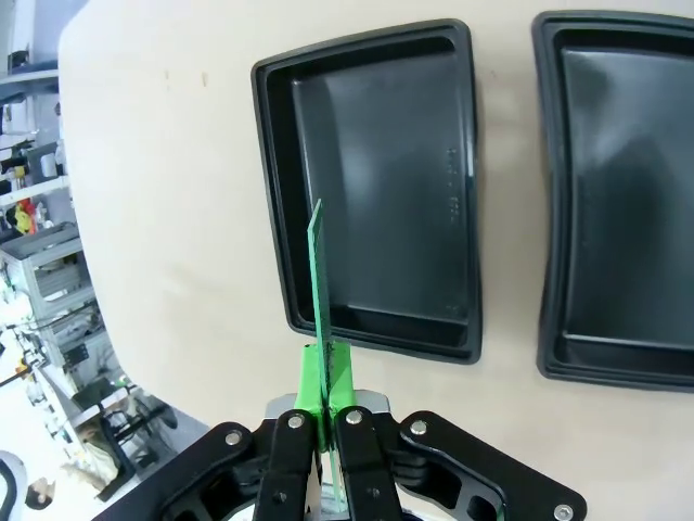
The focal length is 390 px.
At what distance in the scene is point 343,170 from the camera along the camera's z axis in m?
0.251

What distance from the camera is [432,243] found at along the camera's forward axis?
0.237 metres

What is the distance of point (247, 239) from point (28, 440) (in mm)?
2226

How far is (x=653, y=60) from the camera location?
0.135 meters

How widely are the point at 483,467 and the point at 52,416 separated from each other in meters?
2.384

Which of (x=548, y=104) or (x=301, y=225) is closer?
(x=548, y=104)

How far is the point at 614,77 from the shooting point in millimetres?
151

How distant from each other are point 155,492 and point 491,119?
220 mm

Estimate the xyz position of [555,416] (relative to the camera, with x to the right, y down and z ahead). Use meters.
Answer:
(0.142, 0.101, 0.231)

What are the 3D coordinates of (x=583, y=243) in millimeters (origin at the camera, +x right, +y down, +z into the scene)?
(128, -14, 188)

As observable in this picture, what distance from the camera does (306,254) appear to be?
10.83 inches

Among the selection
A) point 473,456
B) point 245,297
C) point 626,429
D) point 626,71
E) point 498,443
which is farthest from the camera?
point 245,297

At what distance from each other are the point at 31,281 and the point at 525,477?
6.794 feet

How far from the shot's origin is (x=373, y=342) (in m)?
0.250

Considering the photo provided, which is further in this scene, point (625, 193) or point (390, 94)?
point (390, 94)

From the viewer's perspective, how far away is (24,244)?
70.70 inches

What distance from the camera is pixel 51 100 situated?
86.81 inches

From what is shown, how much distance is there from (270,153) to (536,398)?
0.784 ft

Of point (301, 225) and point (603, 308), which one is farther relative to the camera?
point (301, 225)

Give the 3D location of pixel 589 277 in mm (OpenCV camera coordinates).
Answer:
(135, 5, 192)

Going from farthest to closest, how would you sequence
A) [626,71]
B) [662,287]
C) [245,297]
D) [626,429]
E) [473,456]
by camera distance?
1. [245,297]
2. [626,429]
3. [662,287]
4. [626,71]
5. [473,456]

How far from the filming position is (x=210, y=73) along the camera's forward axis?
28.2 cm

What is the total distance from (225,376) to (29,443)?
207.8cm
